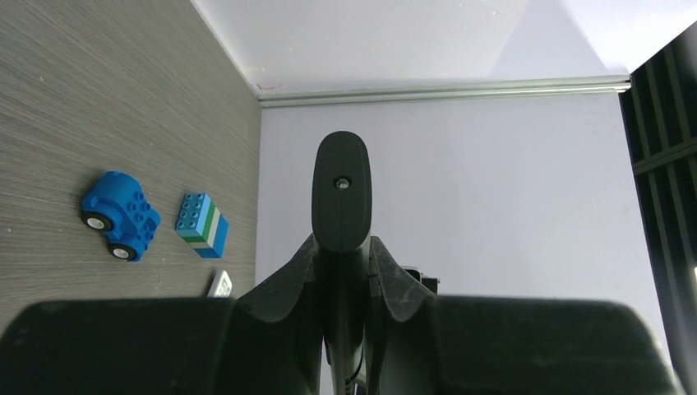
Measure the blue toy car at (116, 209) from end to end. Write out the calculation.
Physical size ~ 8.7 cm
Edges: (93, 186), (149, 242)
Size in pixels = sqrt((149 - 93)**2 + (242 - 186)**2) = 79 px
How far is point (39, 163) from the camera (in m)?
0.30
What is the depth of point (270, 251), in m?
0.86
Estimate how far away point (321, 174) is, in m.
0.09
